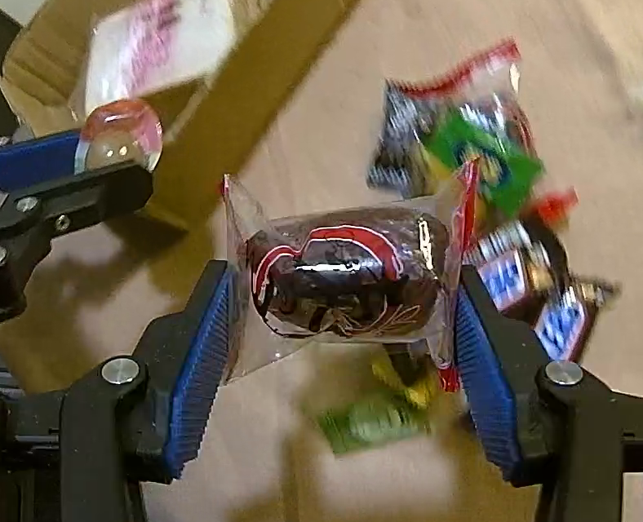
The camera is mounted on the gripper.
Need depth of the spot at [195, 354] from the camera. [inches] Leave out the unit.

3.4

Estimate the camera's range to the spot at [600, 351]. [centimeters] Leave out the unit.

18.2

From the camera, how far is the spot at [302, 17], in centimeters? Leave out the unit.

21.4

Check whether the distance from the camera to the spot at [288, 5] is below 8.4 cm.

no

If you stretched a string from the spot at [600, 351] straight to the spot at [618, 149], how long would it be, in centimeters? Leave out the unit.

8.8

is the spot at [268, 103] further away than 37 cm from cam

no

